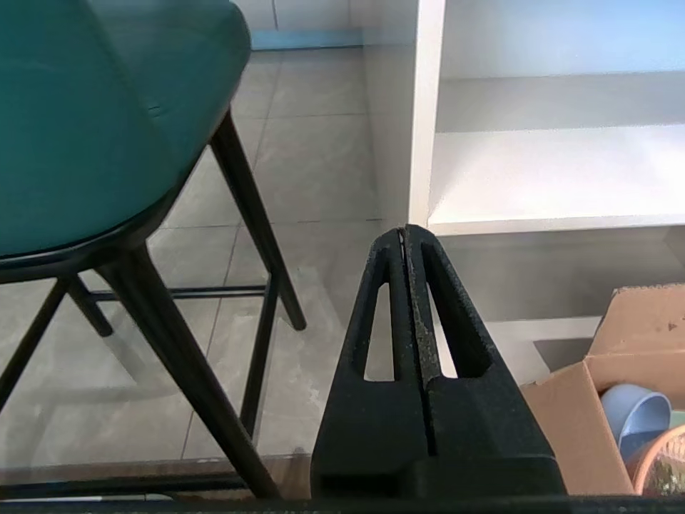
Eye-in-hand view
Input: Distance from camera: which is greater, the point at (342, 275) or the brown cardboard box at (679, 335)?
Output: the point at (342, 275)
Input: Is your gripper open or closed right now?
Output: My gripper is closed, with its two fingers together.
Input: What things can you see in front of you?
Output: I can see a chair with dark legs, a shelving unit, a tiled floor and an open cardboard box with a few items inside.
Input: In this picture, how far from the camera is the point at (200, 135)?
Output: 39.7 cm
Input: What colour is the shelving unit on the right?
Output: The shelving unit is white.
